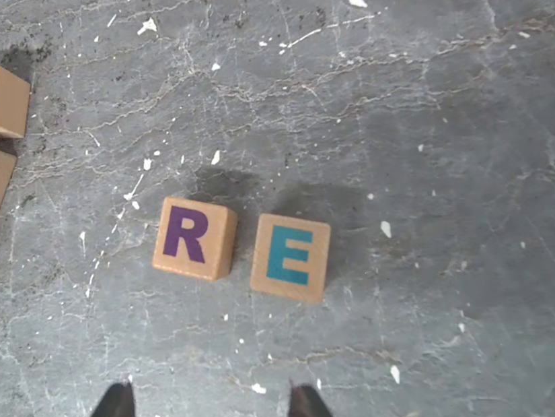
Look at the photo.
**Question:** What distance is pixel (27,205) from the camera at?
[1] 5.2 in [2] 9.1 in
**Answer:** 2

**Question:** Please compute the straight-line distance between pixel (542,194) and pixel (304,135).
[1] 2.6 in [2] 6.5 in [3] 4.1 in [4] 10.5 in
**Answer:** 3

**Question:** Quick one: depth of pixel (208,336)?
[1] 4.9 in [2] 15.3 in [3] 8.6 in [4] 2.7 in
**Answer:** 3

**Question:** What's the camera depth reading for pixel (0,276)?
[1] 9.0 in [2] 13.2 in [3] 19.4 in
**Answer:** 1

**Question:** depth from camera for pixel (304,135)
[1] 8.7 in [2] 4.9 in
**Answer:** 1

